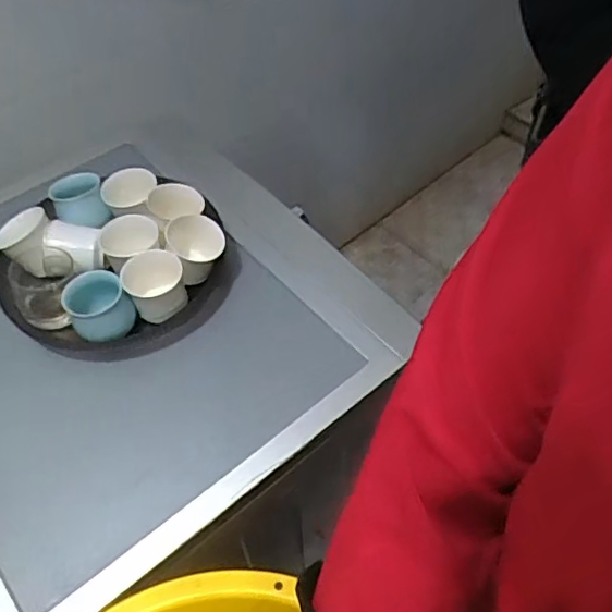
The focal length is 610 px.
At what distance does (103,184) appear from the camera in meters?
0.800

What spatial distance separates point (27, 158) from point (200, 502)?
816 millimetres

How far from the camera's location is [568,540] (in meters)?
0.238

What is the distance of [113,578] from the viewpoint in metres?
0.562

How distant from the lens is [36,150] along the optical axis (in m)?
1.107

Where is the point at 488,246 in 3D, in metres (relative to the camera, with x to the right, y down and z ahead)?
(0.084, -0.027, 0.282)

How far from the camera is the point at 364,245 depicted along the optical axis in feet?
6.922

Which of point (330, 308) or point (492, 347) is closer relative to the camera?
point (492, 347)

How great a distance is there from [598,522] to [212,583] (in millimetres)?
364

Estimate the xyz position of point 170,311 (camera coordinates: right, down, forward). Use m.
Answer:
(-0.157, 0.007, 0.706)

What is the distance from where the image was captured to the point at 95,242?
0.739 m

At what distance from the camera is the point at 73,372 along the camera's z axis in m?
0.703

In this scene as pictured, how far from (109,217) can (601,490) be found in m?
0.675

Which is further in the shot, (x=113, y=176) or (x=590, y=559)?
(x=113, y=176)

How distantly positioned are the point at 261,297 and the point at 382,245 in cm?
142.6

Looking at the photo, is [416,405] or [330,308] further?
[330,308]

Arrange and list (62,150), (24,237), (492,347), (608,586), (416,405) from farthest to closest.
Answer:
1. (62,150)
2. (24,237)
3. (416,405)
4. (492,347)
5. (608,586)

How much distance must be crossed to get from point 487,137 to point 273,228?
5.739 ft

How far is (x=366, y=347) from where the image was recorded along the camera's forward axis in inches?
27.39

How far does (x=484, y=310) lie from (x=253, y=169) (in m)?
1.237

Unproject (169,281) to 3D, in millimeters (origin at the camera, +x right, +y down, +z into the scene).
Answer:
(-167, -30, 743)

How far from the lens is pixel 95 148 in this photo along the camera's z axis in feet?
3.652

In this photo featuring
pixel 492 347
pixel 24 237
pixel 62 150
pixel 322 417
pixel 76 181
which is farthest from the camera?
pixel 62 150
